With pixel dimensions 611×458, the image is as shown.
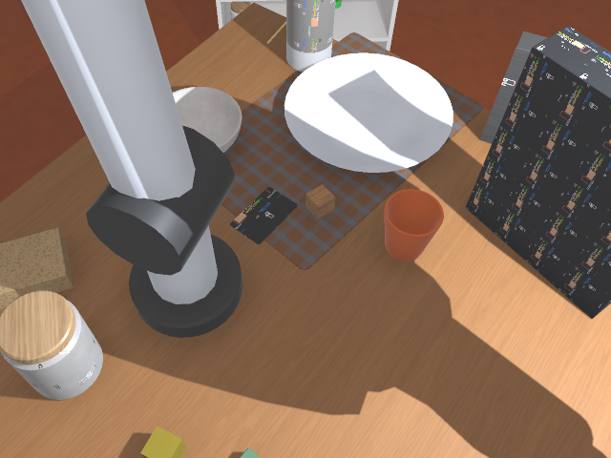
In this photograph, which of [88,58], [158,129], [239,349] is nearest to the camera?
[88,58]

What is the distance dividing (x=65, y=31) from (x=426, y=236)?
18.70 inches

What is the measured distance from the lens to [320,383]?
0.695 meters

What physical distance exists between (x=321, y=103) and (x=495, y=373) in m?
0.480

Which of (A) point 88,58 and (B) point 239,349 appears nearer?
(A) point 88,58

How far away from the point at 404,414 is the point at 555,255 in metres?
0.271

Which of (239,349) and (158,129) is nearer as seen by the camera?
(158,129)

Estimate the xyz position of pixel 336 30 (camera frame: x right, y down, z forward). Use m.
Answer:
(0.110, -0.712, 2.139)

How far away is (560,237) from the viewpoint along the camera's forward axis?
723 mm

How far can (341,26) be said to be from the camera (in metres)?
2.152

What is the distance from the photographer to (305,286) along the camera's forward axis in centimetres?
76.7

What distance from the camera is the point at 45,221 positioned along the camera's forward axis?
81.3 centimetres

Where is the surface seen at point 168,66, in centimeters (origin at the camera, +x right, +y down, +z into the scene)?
(-53.4, -63.5, 229.9)

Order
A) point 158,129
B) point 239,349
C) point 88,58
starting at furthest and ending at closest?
point 239,349, point 158,129, point 88,58

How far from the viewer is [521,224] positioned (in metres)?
0.767

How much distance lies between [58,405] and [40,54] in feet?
6.672

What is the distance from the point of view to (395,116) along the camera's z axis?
934 millimetres

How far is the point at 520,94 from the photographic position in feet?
2.169

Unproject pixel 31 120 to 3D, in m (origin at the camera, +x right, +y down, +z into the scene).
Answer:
(-0.996, -0.395, 2.119)

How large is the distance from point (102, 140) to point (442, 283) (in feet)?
1.550

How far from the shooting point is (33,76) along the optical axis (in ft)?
7.384

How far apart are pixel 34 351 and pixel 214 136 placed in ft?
1.426
